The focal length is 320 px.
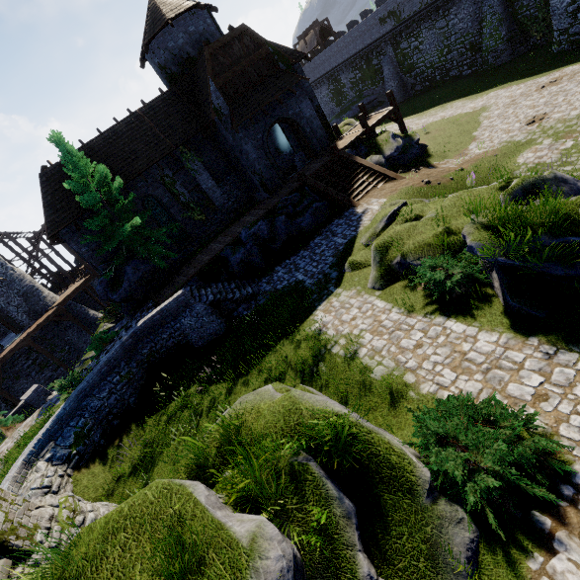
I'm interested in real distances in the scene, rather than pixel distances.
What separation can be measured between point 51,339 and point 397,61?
164ft

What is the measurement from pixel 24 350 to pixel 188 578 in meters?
33.5

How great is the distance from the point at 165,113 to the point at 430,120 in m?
22.7

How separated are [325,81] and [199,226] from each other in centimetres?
4146

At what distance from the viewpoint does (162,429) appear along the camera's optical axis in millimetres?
12179

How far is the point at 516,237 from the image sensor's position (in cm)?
693

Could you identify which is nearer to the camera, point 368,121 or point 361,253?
point 361,253

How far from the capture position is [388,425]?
6.55m

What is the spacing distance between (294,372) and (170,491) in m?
6.47

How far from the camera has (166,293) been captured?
18.1 m

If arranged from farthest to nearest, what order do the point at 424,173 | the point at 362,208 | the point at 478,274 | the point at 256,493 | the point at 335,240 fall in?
the point at 424,173 > the point at 362,208 > the point at 335,240 > the point at 478,274 > the point at 256,493

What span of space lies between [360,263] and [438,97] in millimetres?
30484

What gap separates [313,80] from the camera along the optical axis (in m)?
51.2

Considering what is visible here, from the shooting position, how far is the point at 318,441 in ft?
16.8

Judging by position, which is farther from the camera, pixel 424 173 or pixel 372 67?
pixel 372 67

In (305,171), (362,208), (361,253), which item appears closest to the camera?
(361,253)

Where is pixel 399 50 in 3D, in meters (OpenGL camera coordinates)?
(13.39, 29.13, -38.01)

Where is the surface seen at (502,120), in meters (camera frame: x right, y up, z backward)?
(13.93, 11.15, -20.45)

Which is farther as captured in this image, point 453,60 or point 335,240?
point 453,60

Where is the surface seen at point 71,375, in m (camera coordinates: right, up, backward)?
(-9.24, -3.63, -13.53)

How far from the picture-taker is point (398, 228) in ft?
37.8

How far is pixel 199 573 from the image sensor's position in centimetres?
350

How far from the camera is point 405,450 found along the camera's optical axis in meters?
5.21
